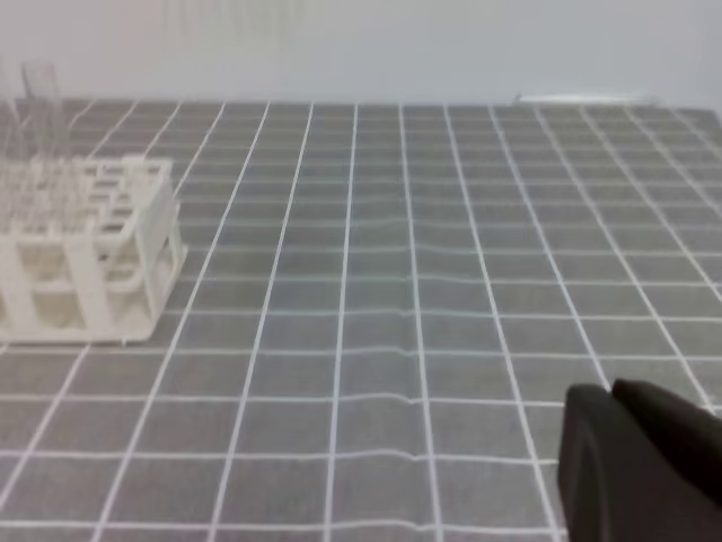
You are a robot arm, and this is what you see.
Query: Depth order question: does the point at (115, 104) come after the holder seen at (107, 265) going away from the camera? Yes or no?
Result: Yes
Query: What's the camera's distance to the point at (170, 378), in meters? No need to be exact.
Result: Somewhere near 0.37 meters.
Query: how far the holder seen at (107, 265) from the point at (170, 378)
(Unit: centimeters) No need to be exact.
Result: My estimate is 7 centimeters.
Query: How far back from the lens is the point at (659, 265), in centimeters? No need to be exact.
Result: It's about 46 centimeters away.
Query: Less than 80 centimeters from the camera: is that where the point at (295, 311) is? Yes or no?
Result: Yes
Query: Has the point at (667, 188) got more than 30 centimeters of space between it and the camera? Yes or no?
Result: Yes
